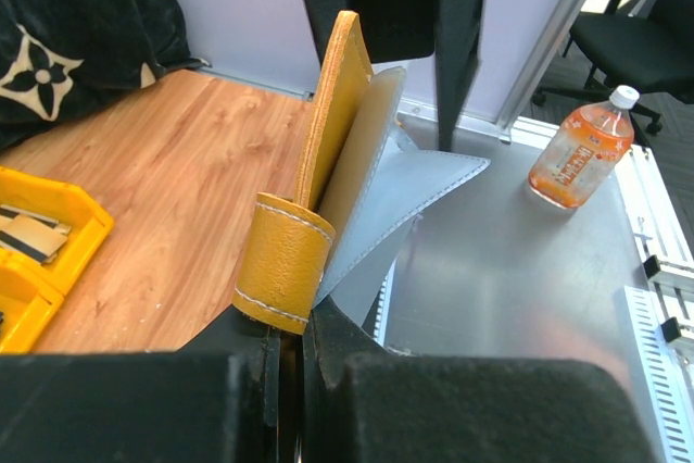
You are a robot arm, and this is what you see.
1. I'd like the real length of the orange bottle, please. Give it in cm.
That's around 19.7 cm.
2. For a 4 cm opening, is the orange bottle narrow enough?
no
